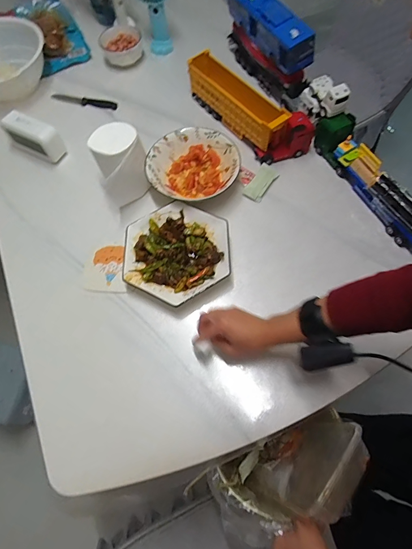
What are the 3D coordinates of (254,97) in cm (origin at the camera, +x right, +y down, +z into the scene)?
(10.4, -38.1, 71.1)

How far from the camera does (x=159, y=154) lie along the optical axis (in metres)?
0.70

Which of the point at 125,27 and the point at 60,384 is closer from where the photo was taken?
the point at 60,384

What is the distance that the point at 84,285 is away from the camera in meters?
0.64

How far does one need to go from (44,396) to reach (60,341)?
3.84 inches

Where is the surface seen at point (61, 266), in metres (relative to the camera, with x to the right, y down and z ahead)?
(-0.286, -0.016, 0.658)

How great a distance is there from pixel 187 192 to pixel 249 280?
234 mm

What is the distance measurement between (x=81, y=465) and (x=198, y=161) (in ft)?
2.00

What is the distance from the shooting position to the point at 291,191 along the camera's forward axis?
0.71 m

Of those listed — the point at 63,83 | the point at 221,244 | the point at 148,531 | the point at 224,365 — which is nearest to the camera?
the point at 224,365

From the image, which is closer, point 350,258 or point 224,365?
point 224,365

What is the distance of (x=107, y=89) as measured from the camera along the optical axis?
2.803ft

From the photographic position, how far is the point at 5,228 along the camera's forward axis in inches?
27.19

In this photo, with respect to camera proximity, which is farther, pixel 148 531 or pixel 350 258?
pixel 148 531

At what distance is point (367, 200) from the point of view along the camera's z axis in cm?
66.0

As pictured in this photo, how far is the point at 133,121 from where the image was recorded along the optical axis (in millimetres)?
817

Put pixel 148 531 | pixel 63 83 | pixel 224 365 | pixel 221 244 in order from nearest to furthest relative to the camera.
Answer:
pixel 224 365, pixel 221 244, pixel 148 531, pixel 63 83

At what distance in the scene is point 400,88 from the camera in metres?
1.18

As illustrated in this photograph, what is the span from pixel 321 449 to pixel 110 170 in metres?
0.64

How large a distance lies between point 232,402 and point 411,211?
18.35 inches

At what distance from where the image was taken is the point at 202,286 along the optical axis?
0.59 m

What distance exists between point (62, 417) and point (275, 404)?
1.160 ft

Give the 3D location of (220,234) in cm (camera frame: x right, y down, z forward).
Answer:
(2.9, -7.7, 63.1)
